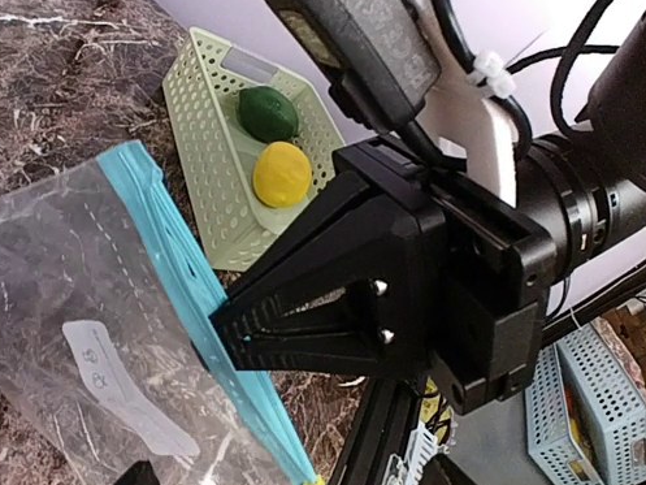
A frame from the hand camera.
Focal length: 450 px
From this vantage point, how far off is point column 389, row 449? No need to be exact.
~42cm
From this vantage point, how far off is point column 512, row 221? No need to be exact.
~11cm
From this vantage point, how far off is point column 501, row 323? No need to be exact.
~11cm
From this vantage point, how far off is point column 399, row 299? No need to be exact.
~13cm
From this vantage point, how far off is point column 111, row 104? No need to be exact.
~41cm
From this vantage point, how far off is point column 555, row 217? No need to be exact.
~14cm
